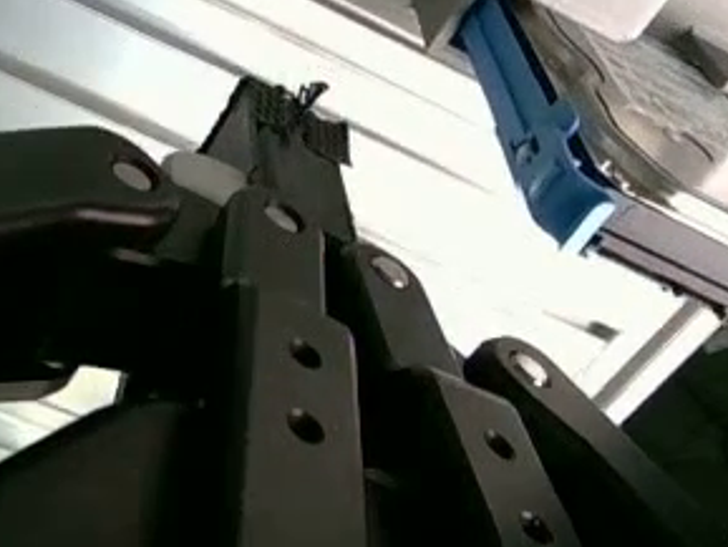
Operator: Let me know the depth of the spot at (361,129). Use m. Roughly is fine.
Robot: Around 0.39 metres.
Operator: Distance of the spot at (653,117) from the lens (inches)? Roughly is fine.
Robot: Around 11 inches.
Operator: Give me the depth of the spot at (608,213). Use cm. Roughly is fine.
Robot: Around 23 centimetres.
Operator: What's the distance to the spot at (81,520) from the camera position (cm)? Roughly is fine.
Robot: Around 7 centimetres.
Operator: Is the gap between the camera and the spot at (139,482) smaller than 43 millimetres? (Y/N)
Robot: N.
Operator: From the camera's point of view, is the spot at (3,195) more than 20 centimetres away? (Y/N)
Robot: N.
